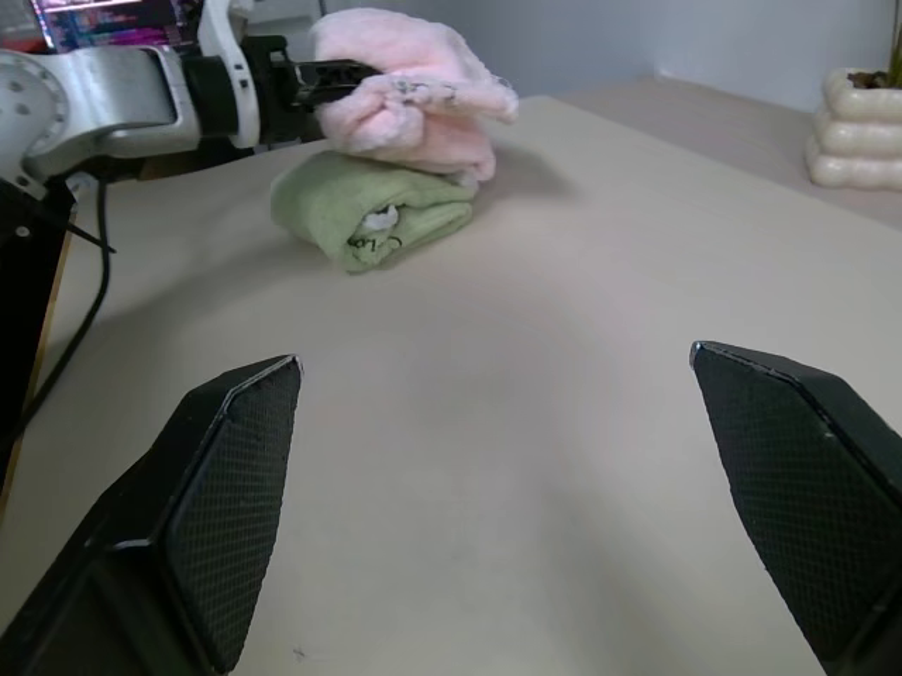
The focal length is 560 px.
Q: Report the longest visible dimension of the light green towel at (324, 200).
A: 15 centimeters
